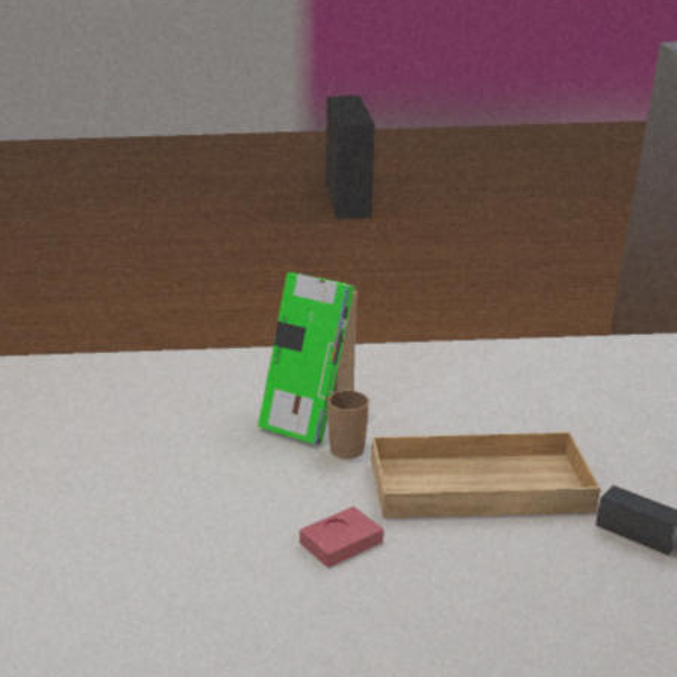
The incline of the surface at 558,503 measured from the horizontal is 90 degrees.
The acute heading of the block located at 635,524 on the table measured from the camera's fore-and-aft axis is 53 degrees.
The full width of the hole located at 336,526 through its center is 1.0 inches.
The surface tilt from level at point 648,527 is 90 degrees.
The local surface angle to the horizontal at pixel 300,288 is 67 degrees.
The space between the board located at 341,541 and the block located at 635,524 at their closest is 9.2 inches.
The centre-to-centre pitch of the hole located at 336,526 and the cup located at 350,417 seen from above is 7.1 inches.
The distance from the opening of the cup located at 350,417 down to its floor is 2.6 inches.
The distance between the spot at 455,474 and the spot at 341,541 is 8.0 inches.
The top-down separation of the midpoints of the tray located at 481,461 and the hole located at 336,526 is 7.8 inches.
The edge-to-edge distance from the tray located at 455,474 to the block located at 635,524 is 0.4 inches.
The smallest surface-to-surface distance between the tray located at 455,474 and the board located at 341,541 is 1.1 inches.
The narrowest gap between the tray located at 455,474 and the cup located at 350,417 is 0.5 inches.
